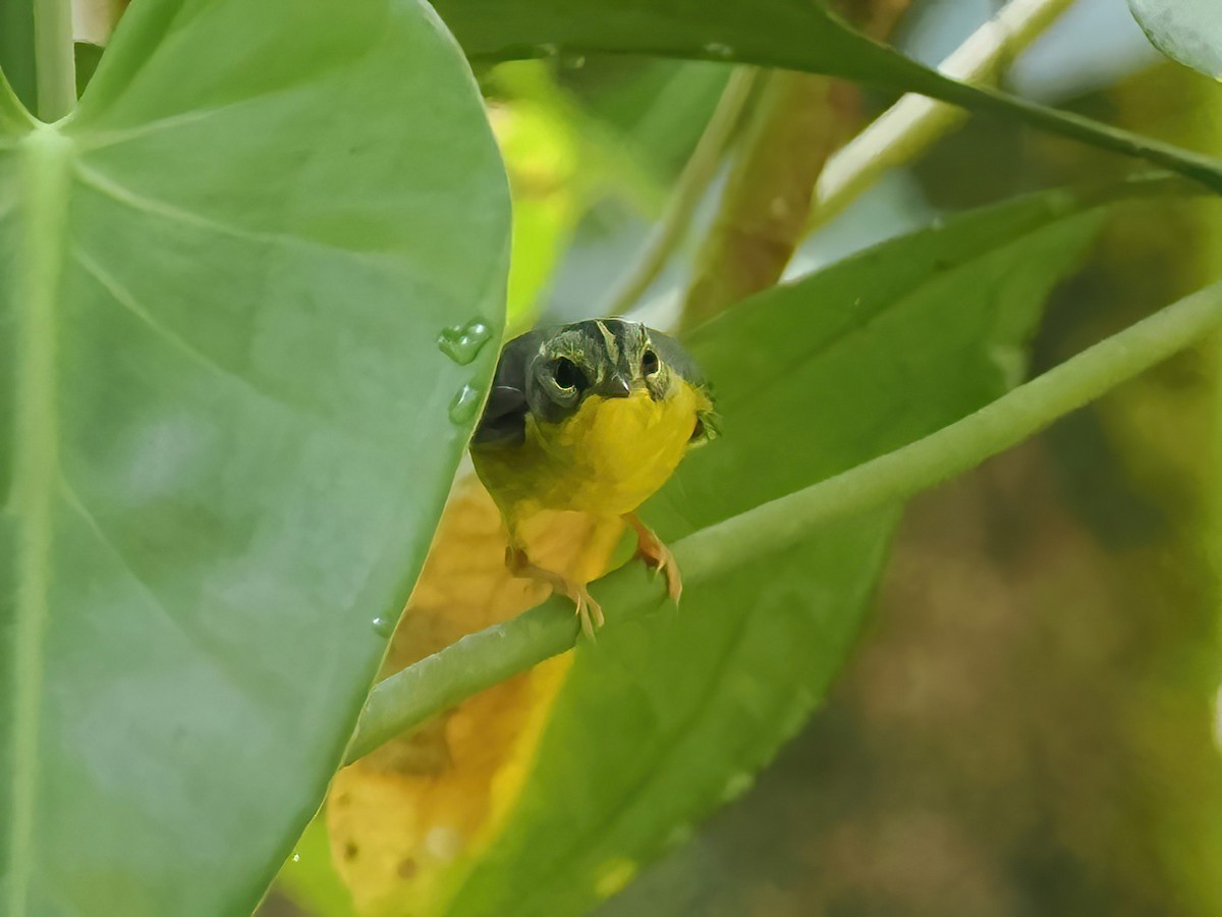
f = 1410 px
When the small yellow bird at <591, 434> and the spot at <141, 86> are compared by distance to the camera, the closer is the spot at <141, 86>.
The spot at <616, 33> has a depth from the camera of 260 millimeters.
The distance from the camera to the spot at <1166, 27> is 191 millimeters.
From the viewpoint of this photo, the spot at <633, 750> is 292 millimeters away.
